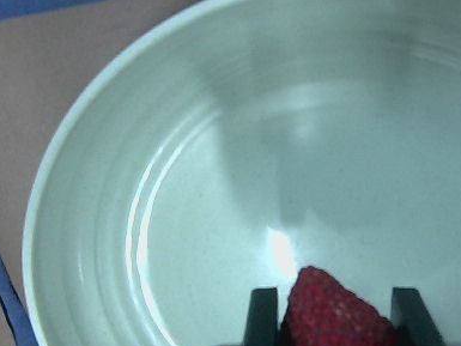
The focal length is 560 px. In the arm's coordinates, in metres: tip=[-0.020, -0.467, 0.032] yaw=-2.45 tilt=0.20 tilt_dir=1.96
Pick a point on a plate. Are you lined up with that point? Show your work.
Plate: pixel (384, 127)
Going straight down, the gripper lands at: (337, 323)
Error right in the image: about 0.014 m
Error up in the image: about 0.050 m
Image right, in the arm's axes = (cos(yaw), sin(yaw)) = (cos(-2.45), sin(-2.45)) = (-0.770, -0.638)
Image up, in the arm's axes = (-sin(yaw), cos(yaw)) = (0.638, -0.770)
Move = error right * image right + error up * image up = 0.014 * (-0.770, -0.638) + 0.050 * (0.638, -0.770) = (0.021, -0.047) m
Goal = tip + move = (-0.020, -0.467) + (0.021, -0.047) = (0.001, -0.514) m
Length of the move = sqrt(0.021^2 + (-0.047)^2) = 0.051 m
Lined up (within 0.02 m)? 0.051 >= 0.02, so no
